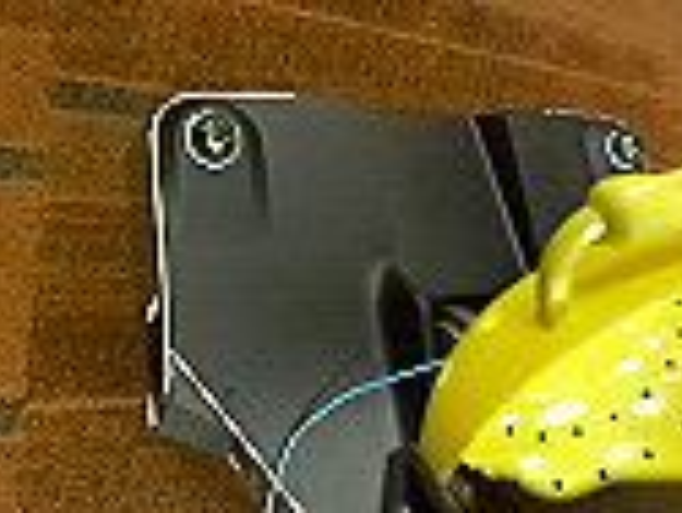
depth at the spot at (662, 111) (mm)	1171
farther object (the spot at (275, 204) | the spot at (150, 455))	spot at (150, 455)
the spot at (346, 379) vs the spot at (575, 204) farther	spot at (575, 204)
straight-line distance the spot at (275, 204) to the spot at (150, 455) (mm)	420
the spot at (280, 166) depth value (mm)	491
